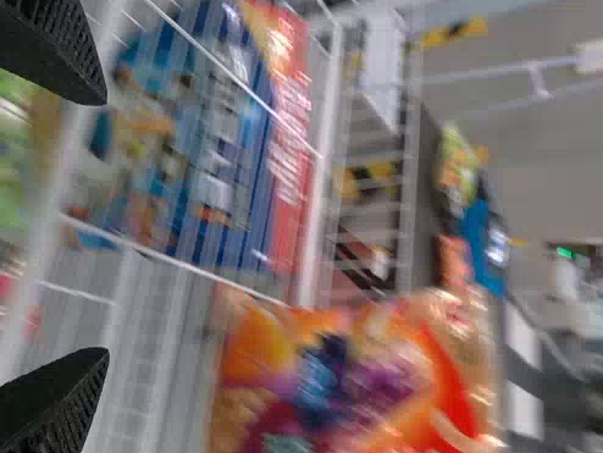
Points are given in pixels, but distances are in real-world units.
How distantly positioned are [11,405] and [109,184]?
36.4 cm

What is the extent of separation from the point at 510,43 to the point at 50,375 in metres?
2.100

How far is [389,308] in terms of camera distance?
1.110ft

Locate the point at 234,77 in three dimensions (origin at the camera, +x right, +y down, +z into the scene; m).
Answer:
(-0.063, -0.141, 0.452)

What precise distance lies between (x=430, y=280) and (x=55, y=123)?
1020mm

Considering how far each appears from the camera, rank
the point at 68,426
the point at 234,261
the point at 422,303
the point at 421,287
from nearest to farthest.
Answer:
the point at 68,426
the point at 422,303
the point at 234,261
the point at 421,287

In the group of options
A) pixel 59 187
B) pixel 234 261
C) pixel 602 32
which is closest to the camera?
pixel 59 187

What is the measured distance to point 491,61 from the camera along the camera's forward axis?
74.77 inches

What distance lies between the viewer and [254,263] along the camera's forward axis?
1.465ft

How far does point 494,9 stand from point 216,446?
2.173m

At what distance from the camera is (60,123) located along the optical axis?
481 mm

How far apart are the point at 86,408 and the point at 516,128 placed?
1783 mm

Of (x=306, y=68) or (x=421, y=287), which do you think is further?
(x=421, y=287)

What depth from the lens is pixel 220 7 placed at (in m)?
0.463

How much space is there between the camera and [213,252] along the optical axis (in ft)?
1.420

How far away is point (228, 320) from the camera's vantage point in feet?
1.150

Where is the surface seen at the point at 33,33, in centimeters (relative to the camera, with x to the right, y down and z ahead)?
(-6.6, -4.8, 11.7)

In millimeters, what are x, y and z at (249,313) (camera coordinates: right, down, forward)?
(-37, 63, 347)

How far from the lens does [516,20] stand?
190.3 cm

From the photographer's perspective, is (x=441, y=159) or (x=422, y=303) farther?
(x=441, y=159)

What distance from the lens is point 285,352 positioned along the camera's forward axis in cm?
32.5

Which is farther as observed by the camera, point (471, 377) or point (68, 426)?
point (471, 377)

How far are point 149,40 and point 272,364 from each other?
36.5 centimetres
